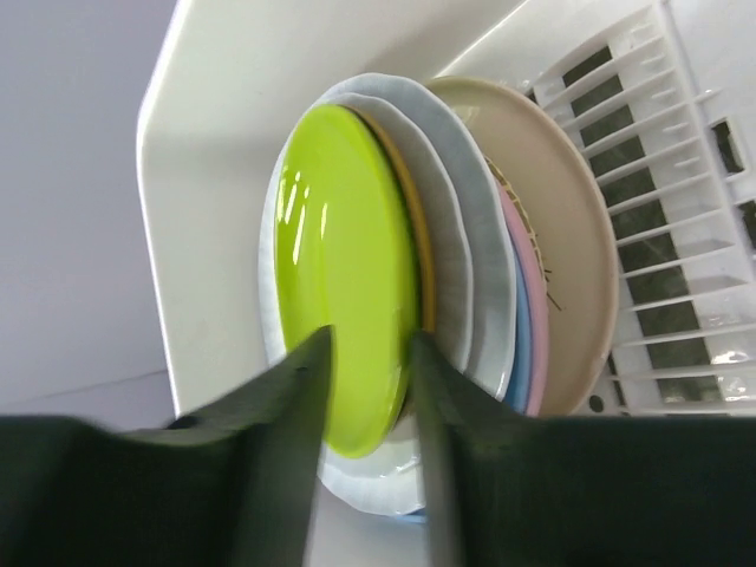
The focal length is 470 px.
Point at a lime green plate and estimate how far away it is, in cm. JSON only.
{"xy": [345, 253], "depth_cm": 17.9}
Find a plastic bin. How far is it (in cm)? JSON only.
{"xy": [646, 82], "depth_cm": 18.0}
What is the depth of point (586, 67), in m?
0.206
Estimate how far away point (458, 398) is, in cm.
8.8
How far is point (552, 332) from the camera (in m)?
0.216
